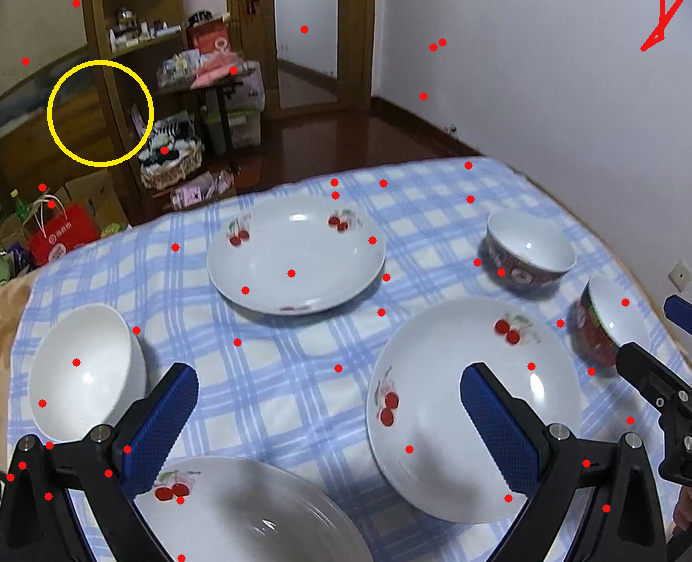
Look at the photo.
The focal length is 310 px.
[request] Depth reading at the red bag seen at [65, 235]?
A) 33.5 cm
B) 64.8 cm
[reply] B
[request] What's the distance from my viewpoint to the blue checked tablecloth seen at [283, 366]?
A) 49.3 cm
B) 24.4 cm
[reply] B
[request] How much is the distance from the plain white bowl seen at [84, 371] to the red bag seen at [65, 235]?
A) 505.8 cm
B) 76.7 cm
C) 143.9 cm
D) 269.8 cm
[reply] B
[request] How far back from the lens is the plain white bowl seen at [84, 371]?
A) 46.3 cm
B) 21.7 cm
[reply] B
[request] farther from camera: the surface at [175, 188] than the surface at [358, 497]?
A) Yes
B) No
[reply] A
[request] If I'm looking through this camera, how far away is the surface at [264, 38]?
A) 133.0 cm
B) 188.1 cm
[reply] A
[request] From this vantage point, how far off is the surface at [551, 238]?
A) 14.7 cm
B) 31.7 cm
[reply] B
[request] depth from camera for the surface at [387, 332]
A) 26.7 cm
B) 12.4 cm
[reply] A
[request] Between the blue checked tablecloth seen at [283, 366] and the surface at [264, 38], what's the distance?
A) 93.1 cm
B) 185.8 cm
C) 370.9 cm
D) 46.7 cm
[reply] B
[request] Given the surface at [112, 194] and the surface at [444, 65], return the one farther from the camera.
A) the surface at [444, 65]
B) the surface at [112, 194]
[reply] A
